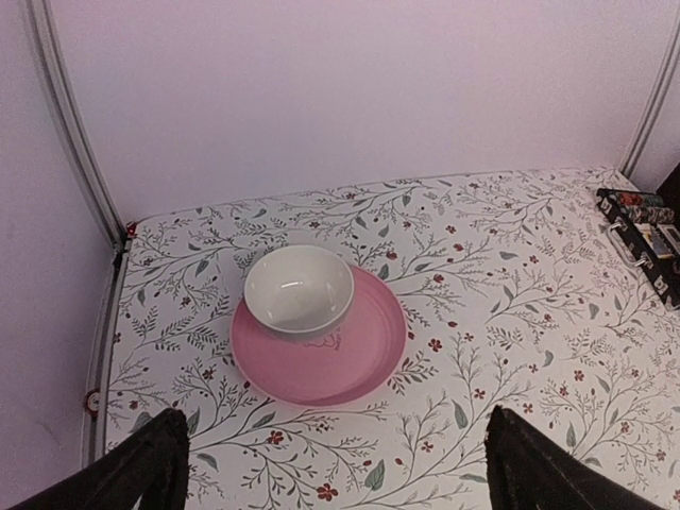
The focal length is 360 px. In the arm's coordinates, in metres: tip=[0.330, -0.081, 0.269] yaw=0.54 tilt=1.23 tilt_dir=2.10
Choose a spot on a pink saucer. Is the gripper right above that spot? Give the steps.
Pink saucer: at (334, 369)
Where the gripper would land: (329, 507)
Offset right in the image ≈ 0.005 m
Offset up in the image ≈ 0.149 m
Image right, in the arm's axes = (cos(yaw), sin(yaw)) = (cos(0.54), sin(0.54)) = (0.858, 0.514)
Image up, in the arm's axes = (-sin(yaw), cos(yaw)) = (-0.514, 0.858)
Move = offset right × image right + offset up × image up = 0.005 × (0.858, 0.514) + 0.149 × (-0.514, 0.858) = (-0.072, 0.130) m
Goal = tip + move = (0.330, -0.081) + (-0.072, 0.130) = (0.258, 0.049) m
Distance to move = √((-0.072)² + 0.130²) = 0.149 m
Lined up (within 0.02 m)? 0.149 ≥ 0.02, so no
